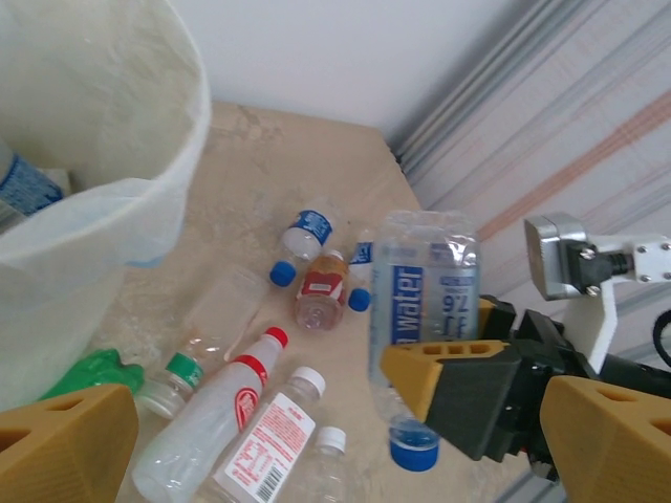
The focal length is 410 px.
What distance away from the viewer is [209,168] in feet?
1.945

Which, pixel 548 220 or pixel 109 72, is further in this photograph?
pixel 109 72

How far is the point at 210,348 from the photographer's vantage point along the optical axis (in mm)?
394

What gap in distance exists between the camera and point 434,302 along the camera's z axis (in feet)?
0.722

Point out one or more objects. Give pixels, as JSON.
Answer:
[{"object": "clear water bottle", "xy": [426, 283]}]

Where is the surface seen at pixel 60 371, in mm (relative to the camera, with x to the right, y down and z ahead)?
(-211, 95, 314)

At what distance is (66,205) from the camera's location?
14.4 cm

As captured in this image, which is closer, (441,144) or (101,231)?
(101,231)

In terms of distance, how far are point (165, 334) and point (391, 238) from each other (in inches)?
12.30

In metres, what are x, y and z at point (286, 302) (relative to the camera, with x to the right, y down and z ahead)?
(-0.059, 0.070, 0.540)

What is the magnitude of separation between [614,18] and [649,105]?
5.99 inches

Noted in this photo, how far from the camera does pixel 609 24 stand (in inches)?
25.14

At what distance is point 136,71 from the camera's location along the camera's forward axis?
0.266 metres

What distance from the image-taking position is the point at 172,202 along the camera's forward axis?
18.0 centimetres

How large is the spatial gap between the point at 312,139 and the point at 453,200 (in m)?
0.327

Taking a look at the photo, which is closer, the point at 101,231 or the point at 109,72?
the point at 101,231

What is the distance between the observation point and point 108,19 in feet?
0.844

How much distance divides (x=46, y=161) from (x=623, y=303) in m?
0.782
